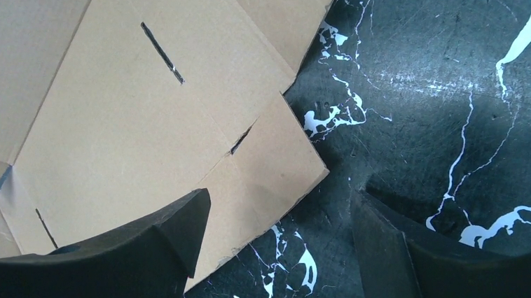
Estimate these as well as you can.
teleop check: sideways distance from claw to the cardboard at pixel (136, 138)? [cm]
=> 11.5 to the left
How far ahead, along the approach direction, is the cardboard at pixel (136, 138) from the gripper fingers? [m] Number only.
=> 0.087
